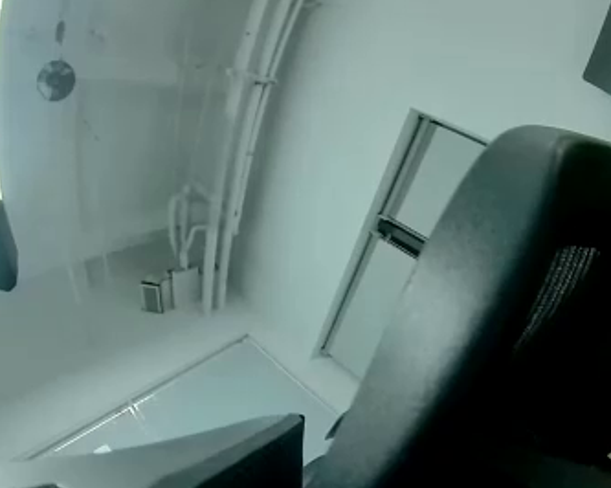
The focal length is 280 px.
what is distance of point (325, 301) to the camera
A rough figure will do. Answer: Around 5ft.
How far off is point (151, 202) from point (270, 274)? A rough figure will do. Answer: 3ft
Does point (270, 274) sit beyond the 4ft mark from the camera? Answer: yes
